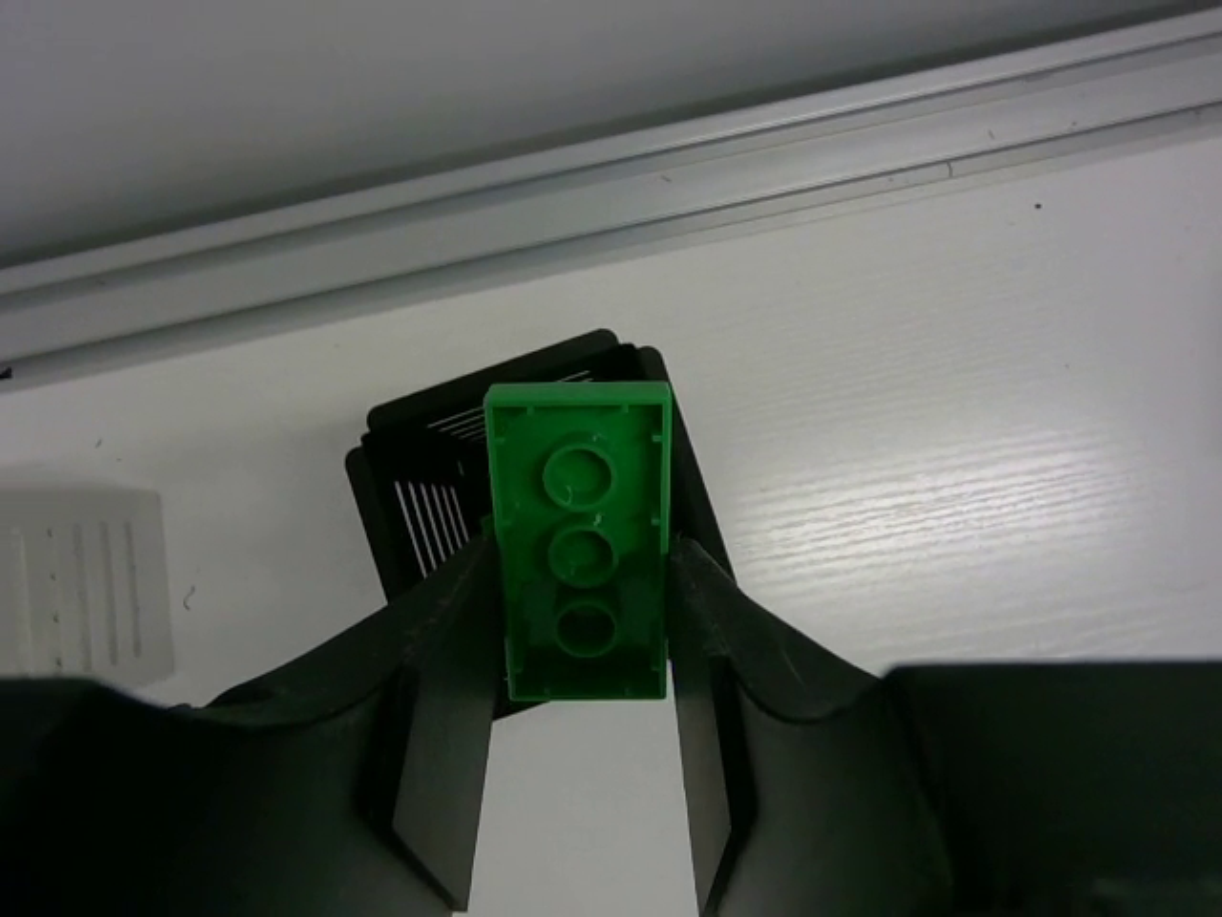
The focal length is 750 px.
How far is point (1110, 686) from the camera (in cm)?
3.3
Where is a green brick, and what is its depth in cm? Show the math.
Pixel: (577, 516)
Endpoints: (497, 543), (669, 538)
Size in the image = sqrt((669 - 497)^2 + (543 - 538)^2) = 172 px
Actual size ≈ 3.1 cm
Depth = focal length * actual size / size in the image = 750 * 3.1 / 172 = 13.5 cm
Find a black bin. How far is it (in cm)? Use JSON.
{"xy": [411, 488], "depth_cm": 22.0}
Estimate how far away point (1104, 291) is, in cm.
29.8
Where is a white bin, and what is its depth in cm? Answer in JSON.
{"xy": [77, 574], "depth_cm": 25.0}
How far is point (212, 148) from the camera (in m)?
0.285
